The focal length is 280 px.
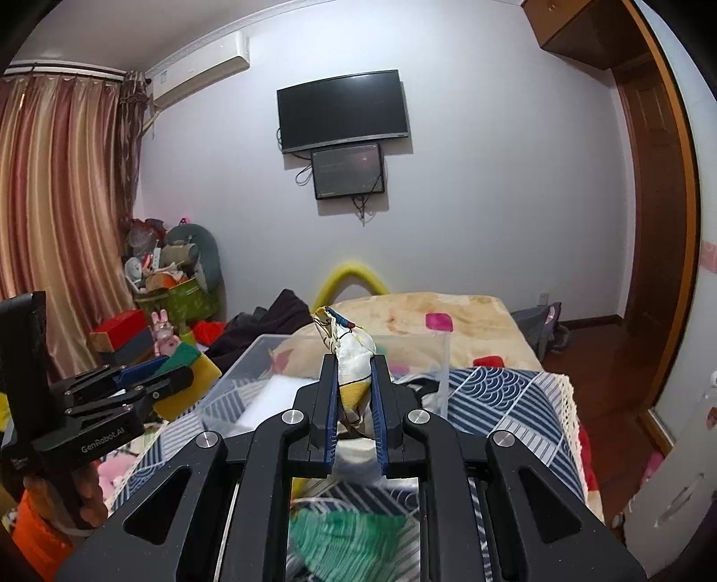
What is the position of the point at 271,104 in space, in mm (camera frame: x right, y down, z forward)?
(-485, -1194, 1355)

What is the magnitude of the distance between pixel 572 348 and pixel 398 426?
1.964 metres

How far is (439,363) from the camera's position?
0.307 m

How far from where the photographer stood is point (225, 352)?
902 millimetres

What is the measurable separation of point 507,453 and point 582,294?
2117mm

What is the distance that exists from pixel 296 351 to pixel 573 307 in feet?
6.574

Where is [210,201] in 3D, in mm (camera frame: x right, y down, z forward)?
(-942, -648, 1624)

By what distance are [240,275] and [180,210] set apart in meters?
0.697

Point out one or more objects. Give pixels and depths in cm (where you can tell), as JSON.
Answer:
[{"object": "clear bin", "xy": [264, 353]}, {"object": "yellow floral fabric scrunchie", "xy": [351, 353], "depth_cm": 11.8}, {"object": "sponge", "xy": [186, 358], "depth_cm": 18.8}]

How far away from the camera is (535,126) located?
45.40 inches

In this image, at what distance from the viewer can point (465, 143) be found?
50.87 inches

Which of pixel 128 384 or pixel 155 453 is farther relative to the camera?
pixel 155 453

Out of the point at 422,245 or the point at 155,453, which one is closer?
the point at 155,453

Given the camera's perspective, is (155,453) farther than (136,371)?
Yes

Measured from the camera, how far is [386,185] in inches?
57.20

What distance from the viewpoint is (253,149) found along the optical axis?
1.475 meters

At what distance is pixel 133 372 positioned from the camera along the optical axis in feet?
0.551

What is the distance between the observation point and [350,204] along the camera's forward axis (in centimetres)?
152.4
